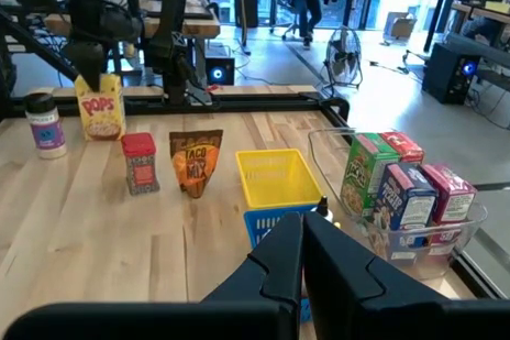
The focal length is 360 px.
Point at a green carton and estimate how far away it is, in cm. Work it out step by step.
Pixel: (373, 154)
Opposite edges: (354, 214), (380, 138)
Span in pixels = sqrt((380 - 354)^2 + (214 - 138)^2) = 80 px
Physical span: about 12.1 cm
Depth = focal length * physical span / span in pixels = 360 * 12.1 / 80 = 54.5 cm
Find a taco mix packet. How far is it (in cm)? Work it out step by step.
Pixel: (195, 145)
Opposite edges: (173, 165), (216, 163)
Span in pixels = sqrt((216 - 173)^2 + (165 - 163)^2) = 43 px
Physical span: about 6.6 cm
Depth = focal length * physical span / span in pixels = 360 * 6.6 / 43 = 55.3 cm
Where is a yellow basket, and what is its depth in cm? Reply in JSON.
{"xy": [278, 181], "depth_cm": 63.2}
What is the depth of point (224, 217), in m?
0.551
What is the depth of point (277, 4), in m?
4.163
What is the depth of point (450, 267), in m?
0.495
